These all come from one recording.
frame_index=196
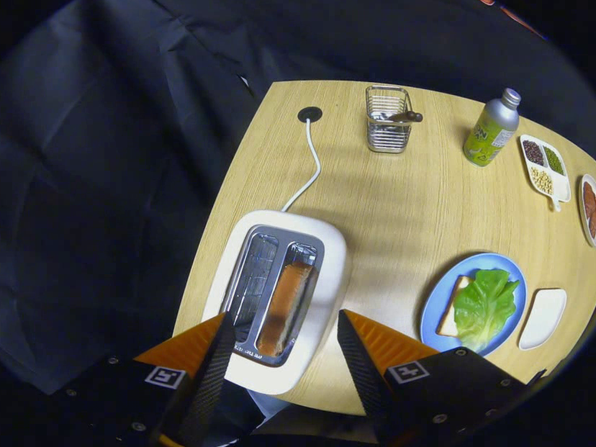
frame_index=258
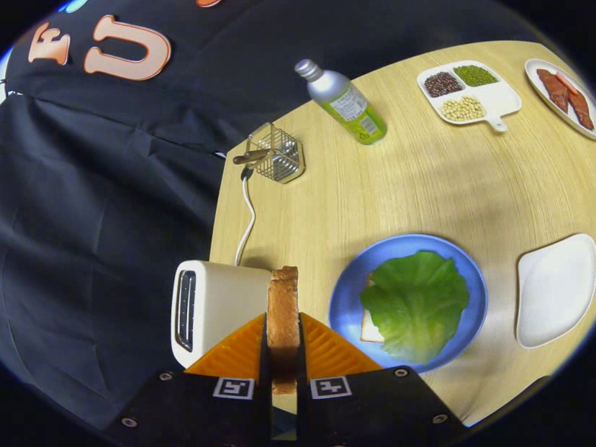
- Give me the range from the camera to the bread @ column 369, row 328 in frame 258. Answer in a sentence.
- It's about 27.4 centimeters away.
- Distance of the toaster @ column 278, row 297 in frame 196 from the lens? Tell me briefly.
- Roughly 20.1 centimeters from the viewpoint.
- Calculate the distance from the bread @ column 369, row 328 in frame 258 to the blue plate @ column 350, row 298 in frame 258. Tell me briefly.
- ~5.8 centimeters
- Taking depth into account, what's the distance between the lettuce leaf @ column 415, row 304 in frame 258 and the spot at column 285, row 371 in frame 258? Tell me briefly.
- About 20.2 centimeters apart.
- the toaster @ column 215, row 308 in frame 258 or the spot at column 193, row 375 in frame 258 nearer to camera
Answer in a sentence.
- It looks like the spot at column 193, row 375 in frame 258 is nearer.
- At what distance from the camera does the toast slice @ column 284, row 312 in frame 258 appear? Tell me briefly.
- 11.4 centimeters or so.
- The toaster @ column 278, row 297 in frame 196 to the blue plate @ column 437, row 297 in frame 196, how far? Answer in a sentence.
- It comes to 25.4 centimeters.
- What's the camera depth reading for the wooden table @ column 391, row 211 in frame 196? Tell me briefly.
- Around 37.9 centimeters.
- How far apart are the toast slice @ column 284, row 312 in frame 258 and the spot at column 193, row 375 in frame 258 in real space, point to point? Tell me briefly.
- ~6.0 centimeters
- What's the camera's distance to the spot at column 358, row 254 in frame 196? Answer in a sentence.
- I'd estimate 37.3 centimeters.
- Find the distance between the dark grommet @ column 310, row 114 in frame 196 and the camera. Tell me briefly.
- 49.0 centimeters from the camera.
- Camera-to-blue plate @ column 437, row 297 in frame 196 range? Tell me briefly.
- Roughly 29.7 centimeters from the viewpoint.
